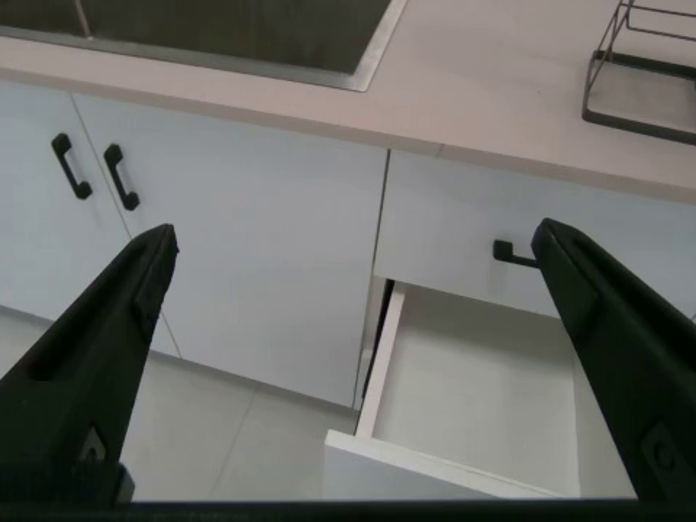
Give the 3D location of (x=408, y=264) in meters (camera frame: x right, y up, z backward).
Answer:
(0.075, -0.004, -0.608)

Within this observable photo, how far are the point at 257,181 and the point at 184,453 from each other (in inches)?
27.11

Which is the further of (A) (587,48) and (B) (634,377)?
(A) (587,48)

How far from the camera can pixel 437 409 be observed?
708 millimetres

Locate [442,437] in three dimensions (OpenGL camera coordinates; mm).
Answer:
(136, -255, -683)

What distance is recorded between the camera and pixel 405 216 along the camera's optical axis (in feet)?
1.814

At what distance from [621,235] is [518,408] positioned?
33.1 cm

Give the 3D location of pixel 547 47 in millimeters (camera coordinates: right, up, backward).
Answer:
(254, 275, -615)

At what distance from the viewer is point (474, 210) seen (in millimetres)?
523

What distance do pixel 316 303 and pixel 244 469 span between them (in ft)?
1.560

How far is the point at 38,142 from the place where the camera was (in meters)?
0.617

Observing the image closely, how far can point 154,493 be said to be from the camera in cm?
92.7

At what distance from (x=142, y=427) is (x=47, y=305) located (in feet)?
1.095

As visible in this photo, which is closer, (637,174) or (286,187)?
(637,174)

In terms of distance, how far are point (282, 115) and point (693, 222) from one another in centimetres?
41.8

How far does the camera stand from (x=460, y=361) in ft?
2.489

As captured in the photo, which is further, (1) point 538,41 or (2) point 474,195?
(1) point 538,41

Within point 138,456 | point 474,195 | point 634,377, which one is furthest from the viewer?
point 138,456

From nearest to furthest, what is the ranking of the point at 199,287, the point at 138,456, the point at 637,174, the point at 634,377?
1. the point at 634,377
2. the point at 637,174
3. the point at 199,287
4. the point at 138,456

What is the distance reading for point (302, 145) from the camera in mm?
511

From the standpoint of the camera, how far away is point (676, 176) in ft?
1.439

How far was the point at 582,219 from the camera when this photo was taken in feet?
1.632

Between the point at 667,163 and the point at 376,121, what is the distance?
0.276 meters
